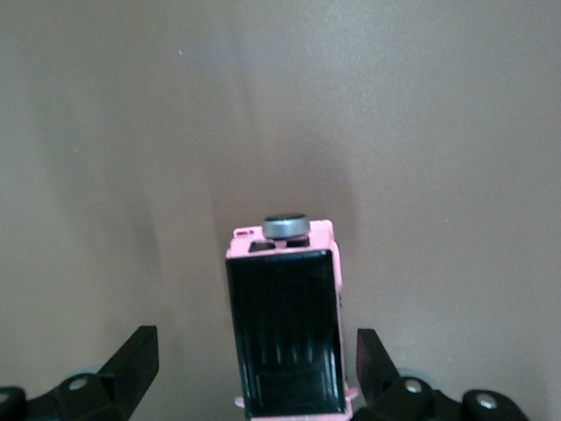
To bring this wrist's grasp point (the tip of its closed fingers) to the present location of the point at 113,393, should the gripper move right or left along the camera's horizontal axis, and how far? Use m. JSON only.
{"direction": "left", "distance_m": 0.046}

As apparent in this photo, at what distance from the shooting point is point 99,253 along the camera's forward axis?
190 mm

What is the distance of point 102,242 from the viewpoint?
19.0 centimetres

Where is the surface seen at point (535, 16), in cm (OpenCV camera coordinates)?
(12.5, -9.7, 16.7)

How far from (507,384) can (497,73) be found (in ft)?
0.550

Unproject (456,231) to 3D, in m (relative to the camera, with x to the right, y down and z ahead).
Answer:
(0.092, 0.010, 0.179)

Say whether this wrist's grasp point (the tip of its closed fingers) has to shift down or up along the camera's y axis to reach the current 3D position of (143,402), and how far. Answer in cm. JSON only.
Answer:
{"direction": "down", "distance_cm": 5.3}

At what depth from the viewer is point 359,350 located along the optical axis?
0.140 metres

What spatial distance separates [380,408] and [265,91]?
0.149 metres

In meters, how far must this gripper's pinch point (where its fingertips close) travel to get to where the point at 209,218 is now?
0.066

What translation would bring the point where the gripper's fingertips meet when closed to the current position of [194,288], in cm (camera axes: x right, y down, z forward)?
(-3.9, -1.7, 2.6)

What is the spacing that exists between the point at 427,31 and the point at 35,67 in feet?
0.680

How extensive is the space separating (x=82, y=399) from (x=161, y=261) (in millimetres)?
95

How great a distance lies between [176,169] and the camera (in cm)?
18.3

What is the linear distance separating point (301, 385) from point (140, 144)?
0.144 metres

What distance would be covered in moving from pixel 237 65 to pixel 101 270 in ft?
0.447

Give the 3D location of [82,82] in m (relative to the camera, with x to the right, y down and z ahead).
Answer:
(-0.108, -0.070, 0.181)

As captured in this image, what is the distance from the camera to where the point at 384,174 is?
178 mm

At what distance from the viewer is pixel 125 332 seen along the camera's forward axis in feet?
0.638

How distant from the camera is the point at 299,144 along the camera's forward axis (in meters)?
0.179

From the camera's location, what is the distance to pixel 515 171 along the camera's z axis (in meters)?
0.175

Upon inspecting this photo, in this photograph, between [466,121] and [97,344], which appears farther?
[97,344]

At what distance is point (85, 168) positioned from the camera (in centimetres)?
18.6
